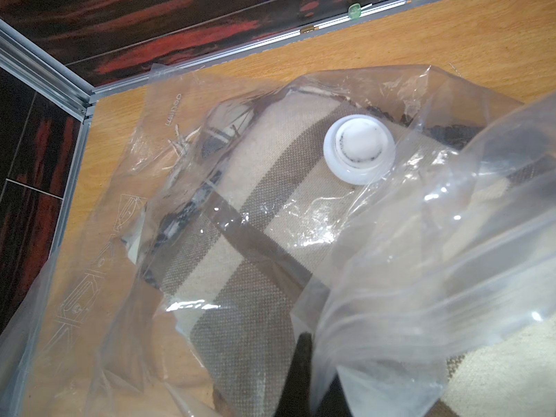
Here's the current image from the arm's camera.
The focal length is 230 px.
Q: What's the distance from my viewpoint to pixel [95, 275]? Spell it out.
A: Thirty-five centimetres.
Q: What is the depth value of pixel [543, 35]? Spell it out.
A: Twenty-seven centimetres.
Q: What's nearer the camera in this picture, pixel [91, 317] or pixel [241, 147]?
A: Pixel [241, 147].
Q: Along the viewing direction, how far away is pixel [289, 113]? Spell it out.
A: Nineteen centimetres.
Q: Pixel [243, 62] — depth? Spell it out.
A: Forty-one centimetres.
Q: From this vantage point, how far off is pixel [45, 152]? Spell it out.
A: Forty-seven centimetres.
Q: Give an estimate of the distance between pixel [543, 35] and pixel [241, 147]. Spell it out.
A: Forty-two centimetres.
